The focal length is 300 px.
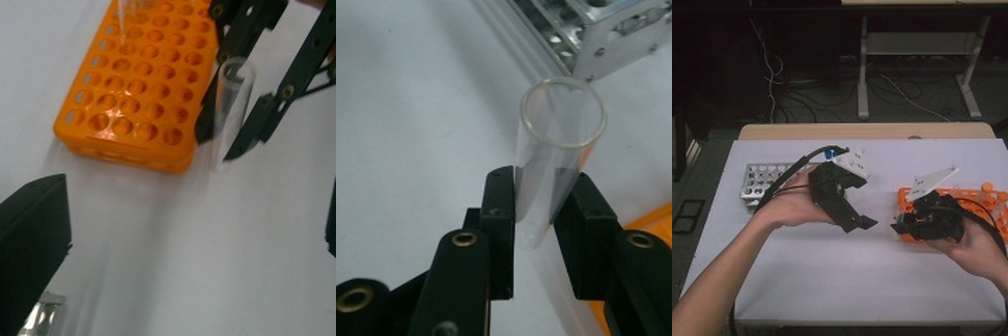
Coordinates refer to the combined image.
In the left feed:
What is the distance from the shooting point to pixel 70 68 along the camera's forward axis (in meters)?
0.359

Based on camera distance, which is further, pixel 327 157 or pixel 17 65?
pixel 17 65

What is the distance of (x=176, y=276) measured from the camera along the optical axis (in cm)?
25.8

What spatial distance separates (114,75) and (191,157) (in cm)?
10.8

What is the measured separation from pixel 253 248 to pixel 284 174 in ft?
0.263

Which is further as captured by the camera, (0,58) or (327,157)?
(0,58)

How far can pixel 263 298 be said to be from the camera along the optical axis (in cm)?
24.8

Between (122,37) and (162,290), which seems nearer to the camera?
(162,290)

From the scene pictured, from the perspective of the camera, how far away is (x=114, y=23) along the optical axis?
321 millimetres

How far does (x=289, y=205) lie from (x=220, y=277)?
0.093 m

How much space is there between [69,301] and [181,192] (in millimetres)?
134

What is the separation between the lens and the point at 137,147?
0.842 feet

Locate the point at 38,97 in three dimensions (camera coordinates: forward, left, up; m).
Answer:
(0.342, 0.146, 0.080)

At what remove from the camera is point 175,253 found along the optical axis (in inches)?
10.46

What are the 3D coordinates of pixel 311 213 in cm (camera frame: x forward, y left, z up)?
(27.7, -13.2, -4.2)

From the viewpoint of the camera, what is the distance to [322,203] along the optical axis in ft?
0.921

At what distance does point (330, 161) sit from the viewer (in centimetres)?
29.9
